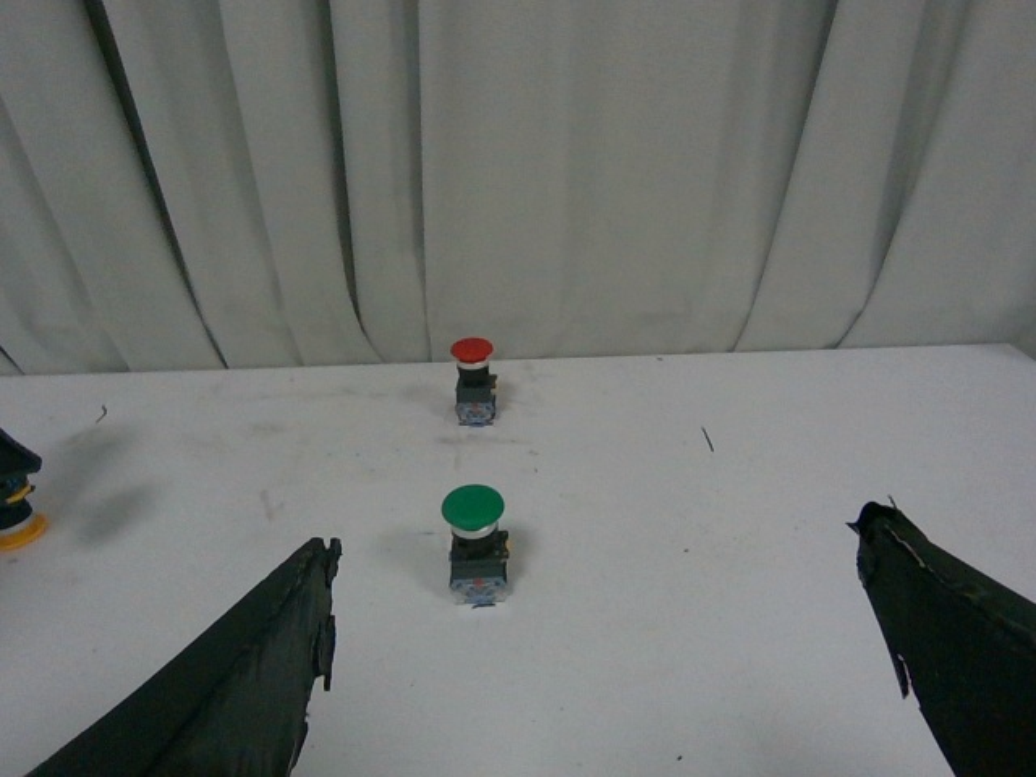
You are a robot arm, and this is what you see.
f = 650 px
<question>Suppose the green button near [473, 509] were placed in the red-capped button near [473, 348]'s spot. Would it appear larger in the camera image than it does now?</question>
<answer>no</answer>
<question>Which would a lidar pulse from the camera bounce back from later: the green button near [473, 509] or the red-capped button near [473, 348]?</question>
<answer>the red-capped button</answer>
